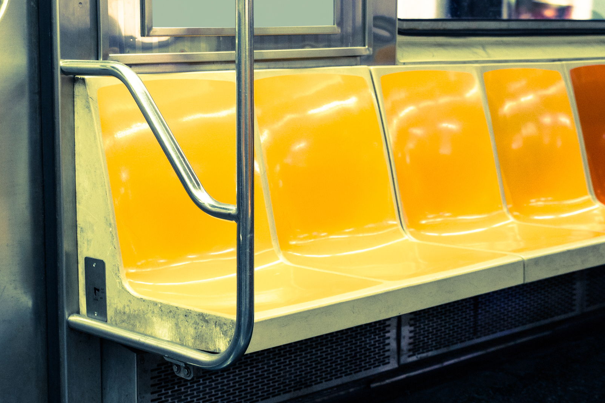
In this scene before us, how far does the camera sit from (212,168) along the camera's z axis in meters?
2.54

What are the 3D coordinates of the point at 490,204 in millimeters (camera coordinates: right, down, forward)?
(673, 10, 3270)

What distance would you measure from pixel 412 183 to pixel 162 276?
107 cm

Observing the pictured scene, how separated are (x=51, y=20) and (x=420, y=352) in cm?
171

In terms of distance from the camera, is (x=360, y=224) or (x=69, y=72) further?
(x=360, y=224)

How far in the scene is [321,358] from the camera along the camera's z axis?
282 centimetres

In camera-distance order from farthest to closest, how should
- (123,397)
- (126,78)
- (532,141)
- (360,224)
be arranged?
(532,141) → (360,224) → (123,397) → (126,78)

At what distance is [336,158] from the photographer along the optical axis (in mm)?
2841

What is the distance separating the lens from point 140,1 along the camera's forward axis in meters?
2.44

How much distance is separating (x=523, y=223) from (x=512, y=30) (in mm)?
1183

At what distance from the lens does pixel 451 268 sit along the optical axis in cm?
247

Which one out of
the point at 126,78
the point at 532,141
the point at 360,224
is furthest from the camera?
the point at 532,141

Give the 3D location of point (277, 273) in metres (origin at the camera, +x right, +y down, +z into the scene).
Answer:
(-0.07, 0.20, 2.51)

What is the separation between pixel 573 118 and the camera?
144 inches

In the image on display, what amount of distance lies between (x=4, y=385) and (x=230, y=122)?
37.4 inches

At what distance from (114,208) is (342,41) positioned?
1165mm

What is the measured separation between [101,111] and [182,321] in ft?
2.01

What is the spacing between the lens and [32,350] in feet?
7.77

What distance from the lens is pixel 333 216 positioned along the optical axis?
9.26 ft

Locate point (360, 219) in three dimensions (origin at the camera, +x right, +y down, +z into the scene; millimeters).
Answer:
(186, 57, 2894)

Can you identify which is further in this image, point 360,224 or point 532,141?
point 532,141

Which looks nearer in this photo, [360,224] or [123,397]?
[123,397]

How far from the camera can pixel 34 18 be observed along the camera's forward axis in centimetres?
227
